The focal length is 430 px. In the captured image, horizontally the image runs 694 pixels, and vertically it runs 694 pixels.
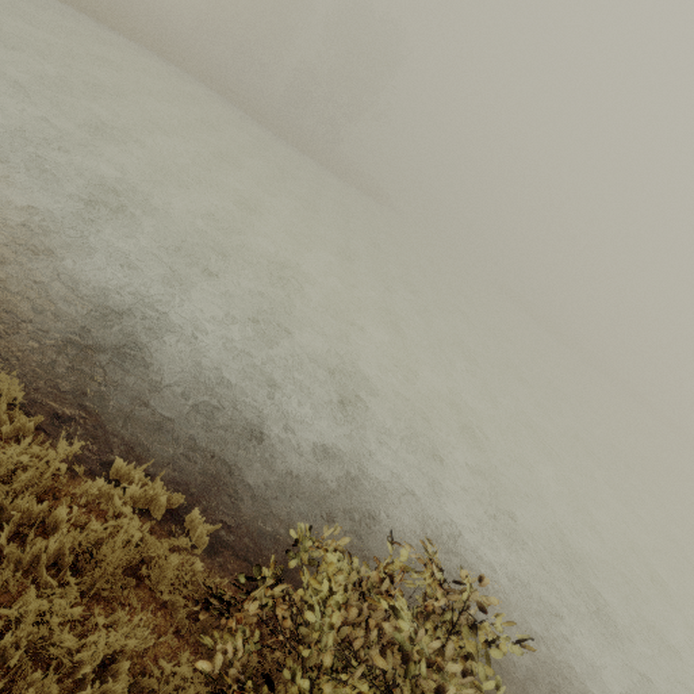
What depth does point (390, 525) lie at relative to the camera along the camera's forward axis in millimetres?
7477

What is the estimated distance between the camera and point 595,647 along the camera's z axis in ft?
28.2

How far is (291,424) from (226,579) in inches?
141

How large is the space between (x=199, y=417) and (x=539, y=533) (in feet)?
29.9

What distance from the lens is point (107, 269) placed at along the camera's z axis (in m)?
8.16

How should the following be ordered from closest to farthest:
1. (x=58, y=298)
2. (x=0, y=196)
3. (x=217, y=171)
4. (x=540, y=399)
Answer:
(x=58, y=298) < (x=0, y=196) < (x=217, y=171) < (x=540, y=399)

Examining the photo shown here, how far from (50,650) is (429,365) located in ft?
46.3

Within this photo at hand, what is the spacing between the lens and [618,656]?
8865 millimetres

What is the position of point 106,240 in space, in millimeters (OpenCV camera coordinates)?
(-5011, -2220, 8961)

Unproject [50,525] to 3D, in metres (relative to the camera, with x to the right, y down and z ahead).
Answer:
(-2.86, 1.72, 4.13)

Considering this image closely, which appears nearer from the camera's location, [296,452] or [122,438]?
[122,438]

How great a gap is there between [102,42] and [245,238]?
18.7 m

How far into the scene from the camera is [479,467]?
39.0 ft

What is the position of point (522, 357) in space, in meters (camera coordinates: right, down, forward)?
(12.28, 0.77, 30.42)

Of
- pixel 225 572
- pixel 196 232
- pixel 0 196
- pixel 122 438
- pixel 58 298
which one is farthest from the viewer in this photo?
pixel 196 232

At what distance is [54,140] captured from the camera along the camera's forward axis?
436 inches

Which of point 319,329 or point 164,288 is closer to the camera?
point 164,288

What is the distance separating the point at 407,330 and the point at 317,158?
2815 cm

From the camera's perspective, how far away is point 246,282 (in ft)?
38.6

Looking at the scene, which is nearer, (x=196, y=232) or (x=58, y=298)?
(x=58, y=298)

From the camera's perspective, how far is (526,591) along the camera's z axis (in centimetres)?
855

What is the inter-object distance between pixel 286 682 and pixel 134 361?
15.8 ft

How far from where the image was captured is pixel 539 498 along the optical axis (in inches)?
507
